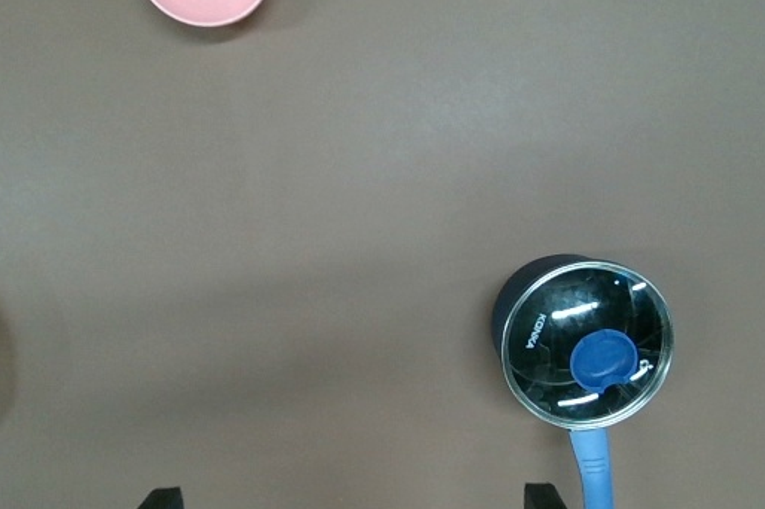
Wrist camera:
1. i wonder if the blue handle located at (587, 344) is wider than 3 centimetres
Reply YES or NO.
YES
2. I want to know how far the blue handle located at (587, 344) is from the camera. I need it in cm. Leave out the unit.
53.7
